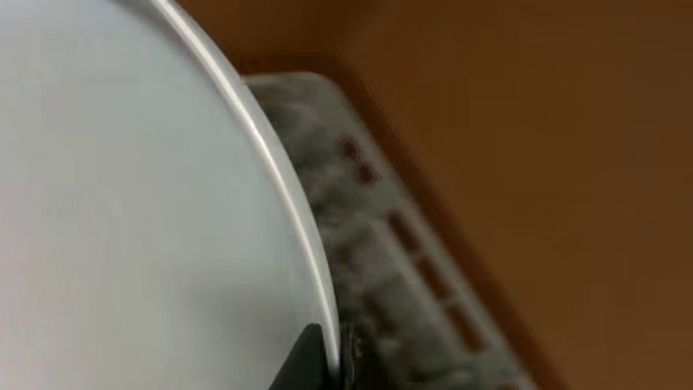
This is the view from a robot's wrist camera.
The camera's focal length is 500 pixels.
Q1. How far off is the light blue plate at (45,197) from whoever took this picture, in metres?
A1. About 0.126 metres.

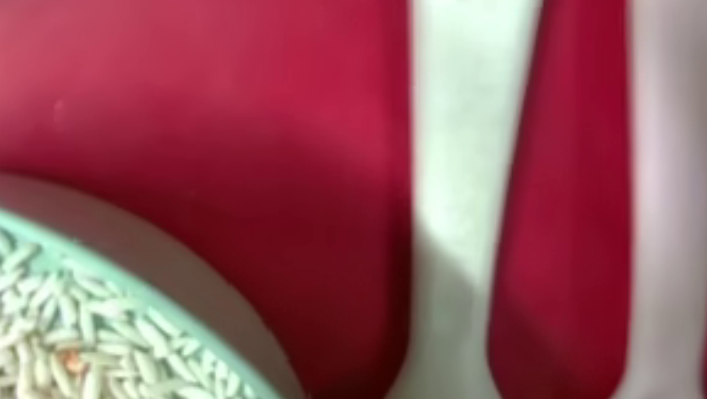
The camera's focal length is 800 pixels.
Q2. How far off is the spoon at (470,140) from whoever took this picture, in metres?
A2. About 0.114 metres.

